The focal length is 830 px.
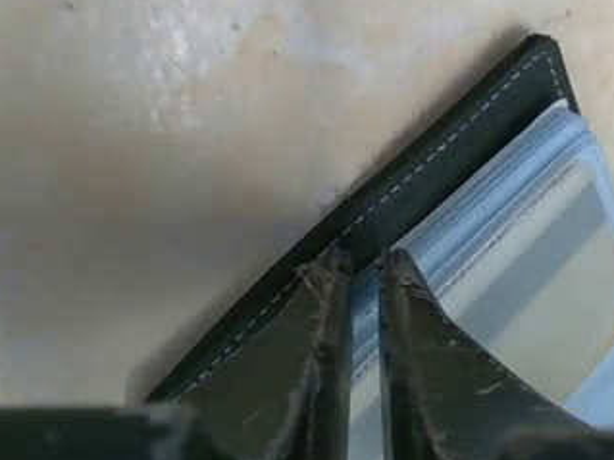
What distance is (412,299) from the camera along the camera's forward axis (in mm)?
121

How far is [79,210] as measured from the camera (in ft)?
0.413

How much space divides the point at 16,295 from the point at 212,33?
48 millimetres

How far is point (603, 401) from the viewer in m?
0.214

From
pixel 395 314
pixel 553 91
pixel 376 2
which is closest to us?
pixel 395 314

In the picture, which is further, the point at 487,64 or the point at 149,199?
the point at 487,64

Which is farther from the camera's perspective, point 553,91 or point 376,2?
point 553,91

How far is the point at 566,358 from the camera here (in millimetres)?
194

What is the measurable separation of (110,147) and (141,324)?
31mm

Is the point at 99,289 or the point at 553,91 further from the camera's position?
the point at 553,91

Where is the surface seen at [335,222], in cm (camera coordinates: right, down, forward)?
(0.5, -0.2, 15.1)

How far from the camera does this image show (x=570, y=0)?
0.539ft

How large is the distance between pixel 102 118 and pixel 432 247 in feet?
0.218

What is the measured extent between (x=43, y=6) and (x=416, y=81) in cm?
6.8

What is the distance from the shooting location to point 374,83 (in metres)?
0.146

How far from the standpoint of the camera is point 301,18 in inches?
5.23

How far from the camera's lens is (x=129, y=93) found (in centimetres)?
12.3

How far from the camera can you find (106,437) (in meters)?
0.037

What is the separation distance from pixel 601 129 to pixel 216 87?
9.8cm

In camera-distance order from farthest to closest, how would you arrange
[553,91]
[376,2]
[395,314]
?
[553,91] → [376,2] → [395,314]

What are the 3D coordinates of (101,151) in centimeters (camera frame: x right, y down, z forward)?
(-3.0, -1.2, 12.4)

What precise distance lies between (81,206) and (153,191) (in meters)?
0.011

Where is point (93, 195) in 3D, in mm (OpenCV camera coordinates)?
(-32, -5, 126)
